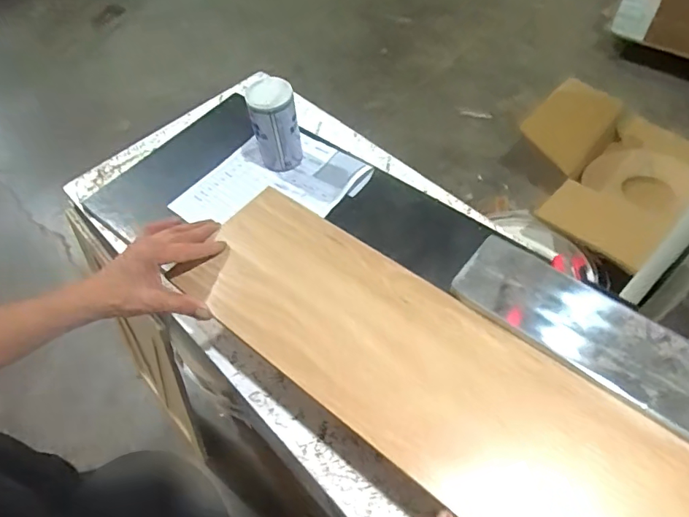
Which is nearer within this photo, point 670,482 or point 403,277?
point 670,482

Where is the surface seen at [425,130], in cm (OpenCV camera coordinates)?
(34.9, -54.9, 213.5)

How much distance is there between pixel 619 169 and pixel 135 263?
1667 millimetres

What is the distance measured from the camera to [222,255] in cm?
60.9

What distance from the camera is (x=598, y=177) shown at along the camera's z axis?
173.7cm

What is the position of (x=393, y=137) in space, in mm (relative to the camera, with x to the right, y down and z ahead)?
(217, -542, 2232)

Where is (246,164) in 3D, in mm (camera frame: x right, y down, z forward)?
(-163, -156, 827)

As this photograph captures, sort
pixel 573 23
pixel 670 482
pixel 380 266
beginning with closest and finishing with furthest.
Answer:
pixel 670 482 → pixel 380 266 → pixel 573 23

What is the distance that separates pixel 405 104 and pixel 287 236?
1.729 m

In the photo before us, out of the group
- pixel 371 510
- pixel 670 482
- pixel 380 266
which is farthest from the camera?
pixel 380 266

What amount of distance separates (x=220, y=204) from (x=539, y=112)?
4.498ft

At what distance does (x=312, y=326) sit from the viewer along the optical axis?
549 millimetres

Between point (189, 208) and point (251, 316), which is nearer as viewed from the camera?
point (251, 316)

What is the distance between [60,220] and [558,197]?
6.277ft

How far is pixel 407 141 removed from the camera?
7.176ft

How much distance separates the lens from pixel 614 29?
194.4 cm

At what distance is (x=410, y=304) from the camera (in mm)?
547

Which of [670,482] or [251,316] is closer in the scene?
[670,482]

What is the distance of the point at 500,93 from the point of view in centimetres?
182.6

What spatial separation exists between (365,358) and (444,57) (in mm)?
1851

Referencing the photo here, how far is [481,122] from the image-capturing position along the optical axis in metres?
1.940

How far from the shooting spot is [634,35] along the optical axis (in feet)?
6.278

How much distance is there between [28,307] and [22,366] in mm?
1009
